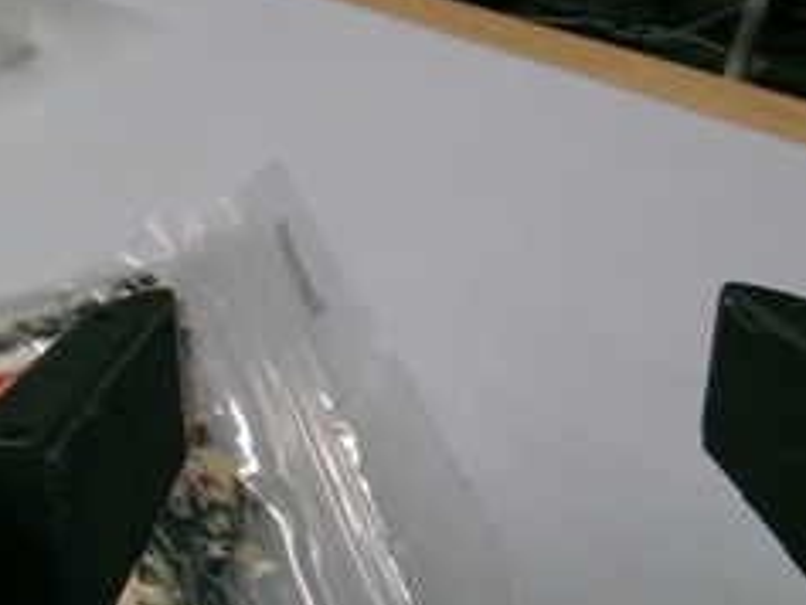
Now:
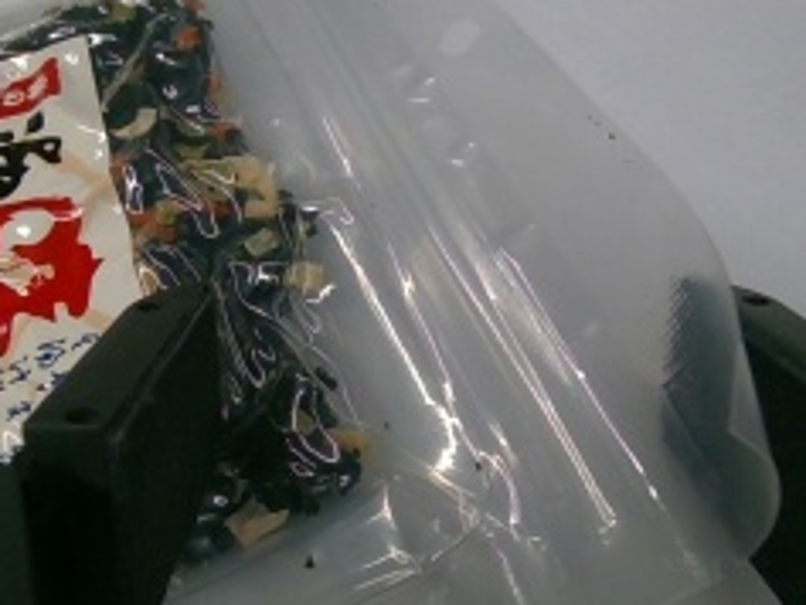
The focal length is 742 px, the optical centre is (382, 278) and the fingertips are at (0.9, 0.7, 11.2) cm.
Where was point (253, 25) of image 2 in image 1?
[222, 337]
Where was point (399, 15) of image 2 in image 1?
[331, 349]
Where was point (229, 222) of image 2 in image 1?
[196, 504]
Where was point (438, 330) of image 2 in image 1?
[340, 602]
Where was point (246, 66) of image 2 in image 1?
[215, 372]
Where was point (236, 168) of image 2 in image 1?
[203, 458]
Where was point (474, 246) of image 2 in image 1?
[370, 542]
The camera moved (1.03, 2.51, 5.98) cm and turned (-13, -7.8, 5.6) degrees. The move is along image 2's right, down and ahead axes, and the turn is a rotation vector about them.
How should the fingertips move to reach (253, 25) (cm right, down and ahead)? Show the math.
Match in image 1: (222, 337)
Lens distortion: small
Without the rotation = (222, 337) rotated by (13, 7.8, -5.6) degrees = (323, 179)
Parallax in y = 179 - 25 = 154 px
Pixels from centre = 179 - 278 = -99 px
Depth = (focal length * move down - pixels from centre * move ahead) / parallax = (742 * 2.51 - (-99) * 5.98) / 154 = (1862.42 - (-592.02)) / 154 = 2454.44 / 154 = 15.9 cm
Right of the camera = (x - centre x) * depth / focal length = (253 - 382) * 15.9 / 742 = -2.8 cm
Down from the camera = (y - centre y) * depth / focal length = (25 - 278) * 15.9 / 742 = -5.4 cm
Offset = (right, down, depth) - fingertips = (-2.8, -5.4, 15.9) - (0.9, 0.7, 11.2) = (-3.7, -6.1, 4.7) cm
If I closed now, would that point be between the fingertips? no
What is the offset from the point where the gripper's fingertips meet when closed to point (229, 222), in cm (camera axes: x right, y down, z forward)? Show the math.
Match in image 1: (196, 504)
Lens distortion: small
Without the rotation = (196, 504) rotated by (13, 7.8, -5.6) degrees = (320, 337)
Parallax in y = 337 - 222 = 115 px
Pixels from centre = 337 - 278 = 59 px
Depth = (focal length * move down - pixels from centre * move ahead) / parallax = (742 * 2.51 - 59 * 5.98) / 115 = (1862.42 - 352.82) / 115 = 1509.6 / 115 = 13.1 cm
Right of the camera = (x - centre x) * depth / focal length = (229 - 382) * 13.1 / 742 = -2.7 cm
Down from the camera = (y - centre y) * depth / focal length = (222 - 278) * 13.1 / 742 = -1.0 cm
Offset = (right, down, depth) - fingertips = (-2.7, -1.0, 13.1) - (0.9, 0.7, 11.2) = (-3.6, -1.7, 1.9) cm
If I closed now, would that point be between the fingertips? no
